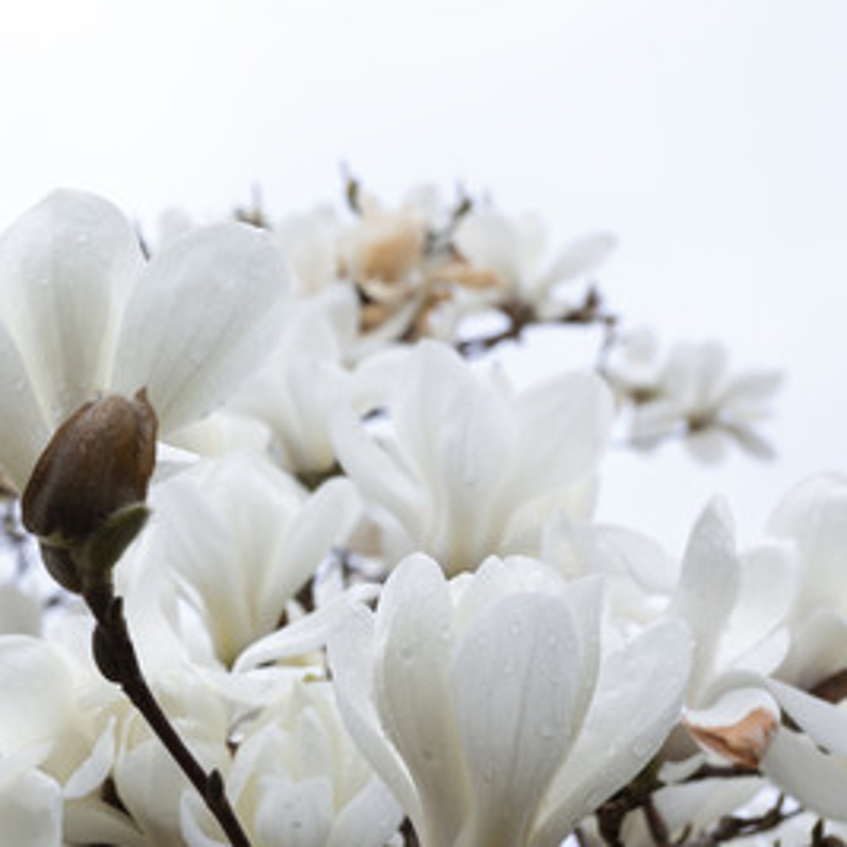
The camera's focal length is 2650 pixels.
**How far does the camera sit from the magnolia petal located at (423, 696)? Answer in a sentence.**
In camera coordinates, the magnolia petal located at (423, 696) has a depth of 503 millimeters.

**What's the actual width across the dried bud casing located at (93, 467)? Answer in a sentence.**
The dried bud casing located at (93, 467) is approximately 20 millimeters in width.

